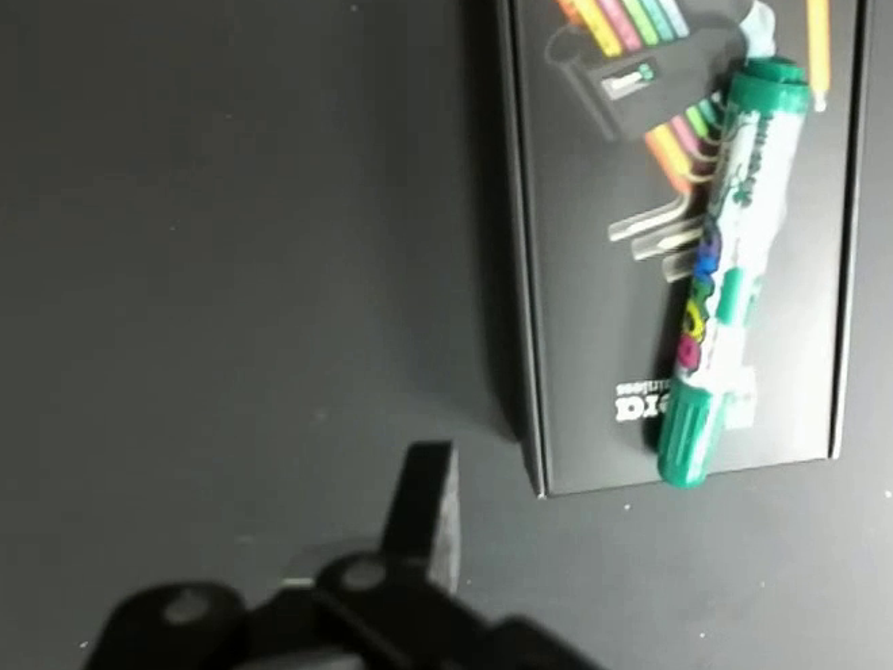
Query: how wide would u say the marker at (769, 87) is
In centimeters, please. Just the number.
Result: 2
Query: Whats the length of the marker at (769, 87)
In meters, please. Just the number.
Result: 0.12
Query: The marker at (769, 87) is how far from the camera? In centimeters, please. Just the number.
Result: 24
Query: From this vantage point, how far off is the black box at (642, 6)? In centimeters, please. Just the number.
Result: 24
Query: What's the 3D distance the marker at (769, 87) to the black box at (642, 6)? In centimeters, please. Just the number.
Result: 4
